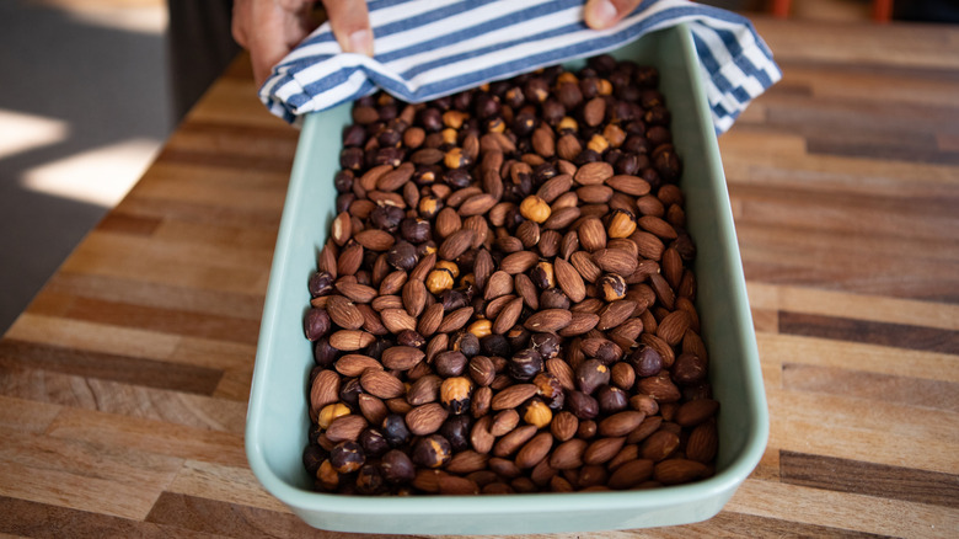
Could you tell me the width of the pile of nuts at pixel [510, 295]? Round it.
Looks like 20 cm.
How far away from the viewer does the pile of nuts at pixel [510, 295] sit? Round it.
50 cm or so.
